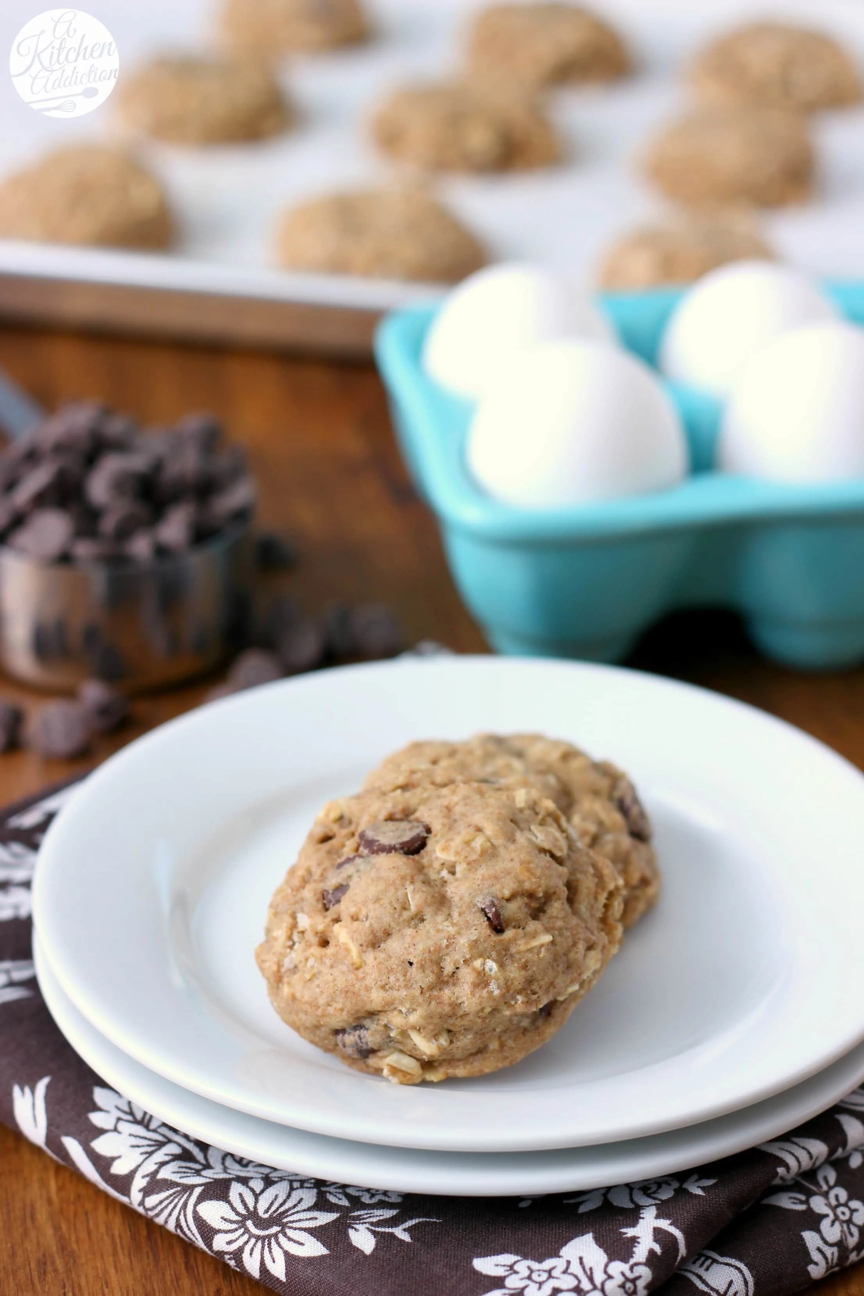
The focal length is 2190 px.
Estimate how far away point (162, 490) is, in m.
0.48
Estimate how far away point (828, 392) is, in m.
0.46
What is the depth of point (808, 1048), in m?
0.32
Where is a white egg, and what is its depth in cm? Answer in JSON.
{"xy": [574, 429], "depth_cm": 44.7}
